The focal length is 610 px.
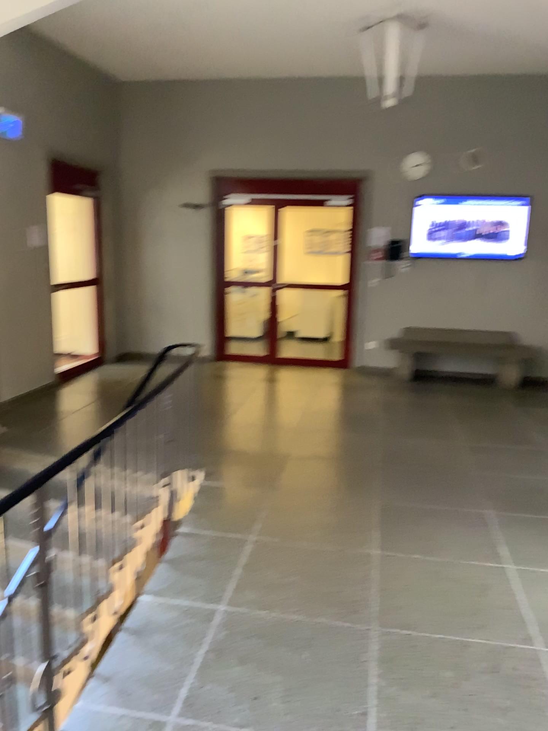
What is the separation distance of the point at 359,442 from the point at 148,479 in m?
1.70

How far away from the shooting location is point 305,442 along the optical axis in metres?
4.88

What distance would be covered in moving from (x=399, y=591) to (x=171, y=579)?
1.09 m

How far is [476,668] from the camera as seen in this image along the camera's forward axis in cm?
237

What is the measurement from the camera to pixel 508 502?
3857mm

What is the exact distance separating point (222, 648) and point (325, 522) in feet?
4.03

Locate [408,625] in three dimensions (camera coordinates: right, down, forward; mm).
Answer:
(582, 1153, 2617)

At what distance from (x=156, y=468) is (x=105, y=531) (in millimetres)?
618

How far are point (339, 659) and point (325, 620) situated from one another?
25cm

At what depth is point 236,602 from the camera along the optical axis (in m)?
2.75

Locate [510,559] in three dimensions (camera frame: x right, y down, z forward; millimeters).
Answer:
(1244, 1056, 3176)

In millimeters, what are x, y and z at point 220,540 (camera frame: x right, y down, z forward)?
(-289, 993, 3314)

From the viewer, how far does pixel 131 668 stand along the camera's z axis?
2.32 meters

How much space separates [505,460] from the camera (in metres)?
4.59

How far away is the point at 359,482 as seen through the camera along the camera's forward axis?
13.6ft

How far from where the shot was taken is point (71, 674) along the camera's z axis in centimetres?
202

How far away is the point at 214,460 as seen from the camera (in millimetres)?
4477
